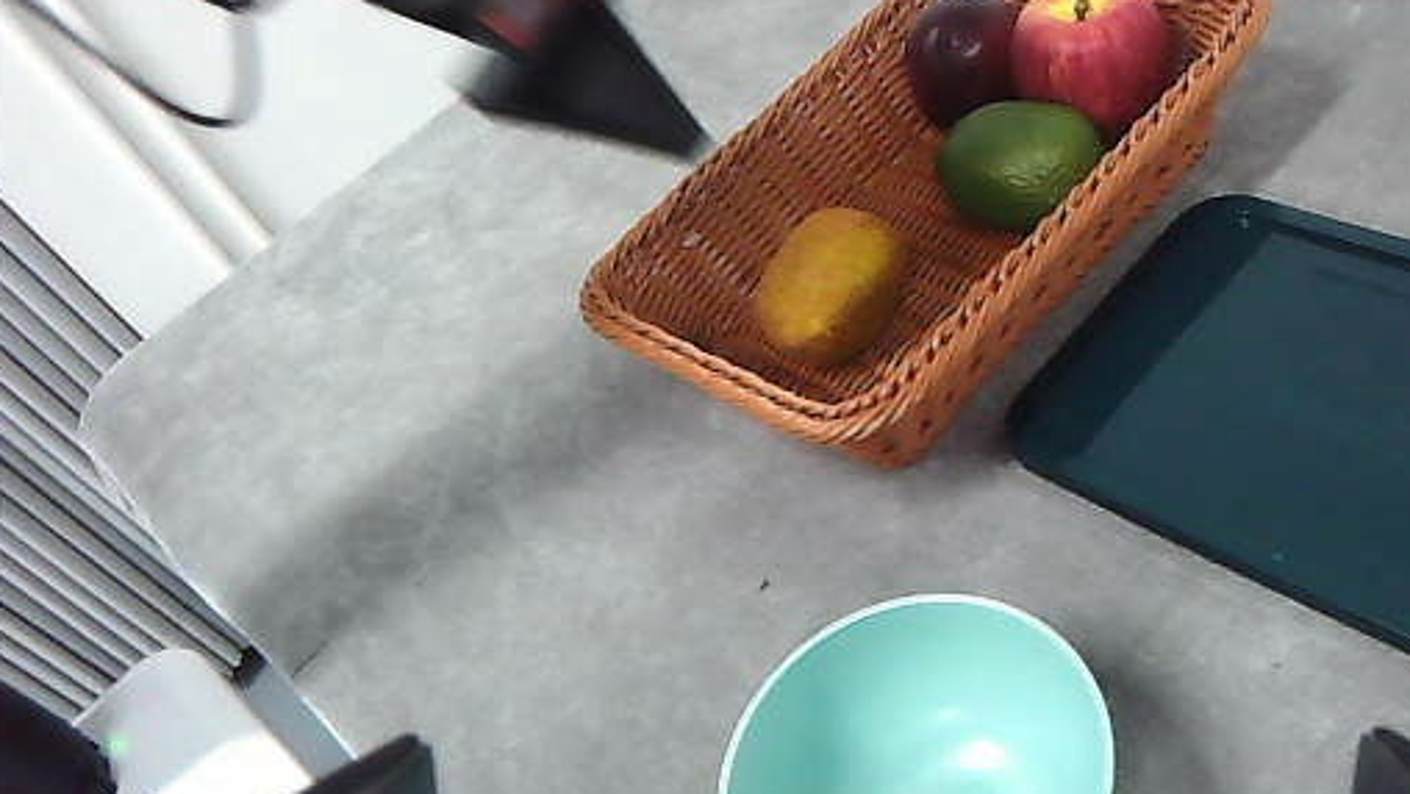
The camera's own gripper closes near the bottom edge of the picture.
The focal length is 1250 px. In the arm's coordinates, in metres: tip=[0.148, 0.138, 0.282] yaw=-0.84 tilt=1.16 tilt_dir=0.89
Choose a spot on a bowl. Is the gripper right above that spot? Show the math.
Bowl: pixel (920, 787)
Going straight down, the gripper lands: below the picture
Offset right in the picture ~ -0.077 m
Offset up in the picture ~ 0.144 m
Picture right, in the arm's axes = (cos(yaw), sin(yaw)) = (cos(-0.84), sin(-0.84)) = (0.667, -0.745)
Picture up, in the arm's axes = (-sin(yaw), cos(yaw)) = (0.745, 0.667)
Move = offset right * picture right + offset up * picture up = -0.077 * (0.667, -0.745) + 0.144 * (0.745, 0.667) = (0.056, 0.153) m
Target = tip + move = (0.148, 0.138) + (0.056, 0.153) = (0.204, 0.291) m
Length of the move = sqrt(0.056**2 + 0.153**2) = 0.163 m
Lined up (within 0.02 m)? 0.163 >= 0.02, so no
